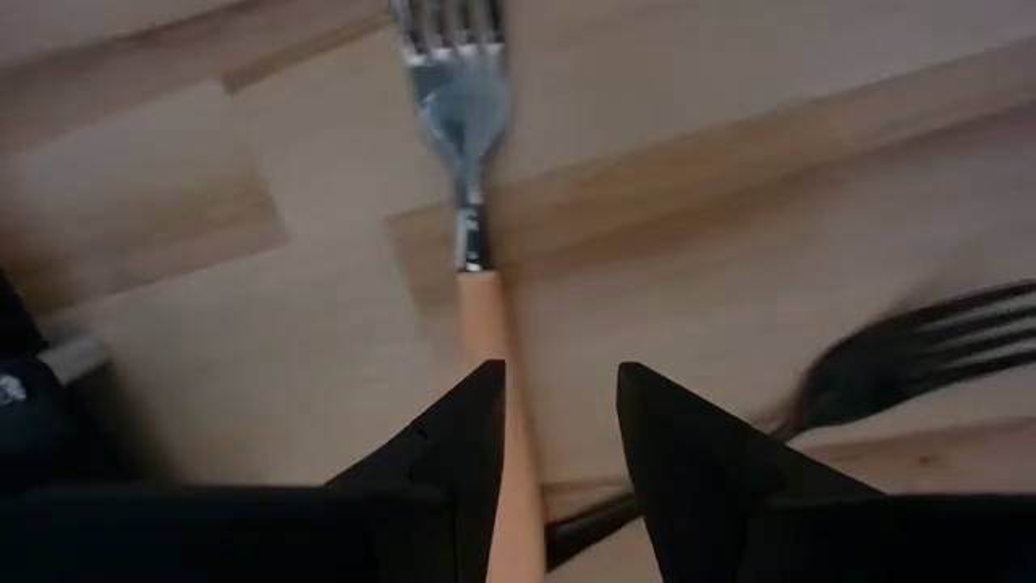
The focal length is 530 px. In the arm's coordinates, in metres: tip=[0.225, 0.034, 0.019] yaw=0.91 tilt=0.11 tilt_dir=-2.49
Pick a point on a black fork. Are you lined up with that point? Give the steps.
Black fork: pixel (907, 350)
Going straight down, the gripper lands at: (572, 323)
Offset right in the picture ≈ 0.085 m
Offset up in the picture ≈ -0.002 m
Picture right, in the arm's axes = (cos(yaw), sin(yaw)) = (cos(0.91), sin(0.91)) = (0.614, 0.790)
Picture up, in the arm's axes = (-sin(yaw), cos(yaw)) = (-0.790, 0.614)
Move = offset right · picture right + offset up · picture up = 0.085 · (0.614, 0.790) + (-0.002) · (-0.790, 0.614) = (0.054, 0.066) m
New position = tip + move = (0.225, 0.034) + (0.054, 0.066) = (0.279, 0.100) m
Length of the move = √(0.054² + 0.066²) = 0.085 m
Lined up (within 0.02 m)? 0.085 ≥ 0.02, so no
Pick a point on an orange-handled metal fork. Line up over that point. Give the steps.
Orange-handled metal fork: pixel (479, 308)
Going straight down, the gripper lands at: (572, 323)
Offset right in the picture ≈ -0.027 m
Offset up in the picture ≈ 0.003 m
Picture right, in the arm's axes = (cos(yaw), sin(yaw)) = (cos(0.91), sin(0.91)) = (0.614, 0.790)
Picture up, in the arm's axes = (-sin(yaw), cos(yaw)) = (-0.790, 0.614)
Move = offset right · picture right + offset up · picture up = -0.027 · (0.614, 0.790) + 0.003 · (-0.790, 0.614) = (-0.019, -0.019) m
New position = tip + move = (0.225, 0.034) + (-0.019, -0.019) = (0.206, 0.015) m
Length of the move = √((-0.019)² + (-0.019)²) = 0.027 m
Lined up already (within 0.02 m)? 0.027 ≥ 0.02, so no
